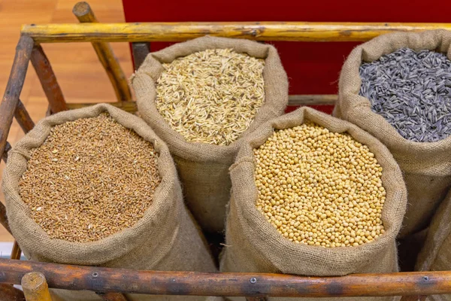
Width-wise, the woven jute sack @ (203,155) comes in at 19.7 centimetres.
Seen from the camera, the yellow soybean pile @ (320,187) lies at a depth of 92.6 centimetres.
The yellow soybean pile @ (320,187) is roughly 18.7 centimetres across.
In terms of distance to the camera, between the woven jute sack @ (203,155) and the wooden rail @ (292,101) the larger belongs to the wooden rail.
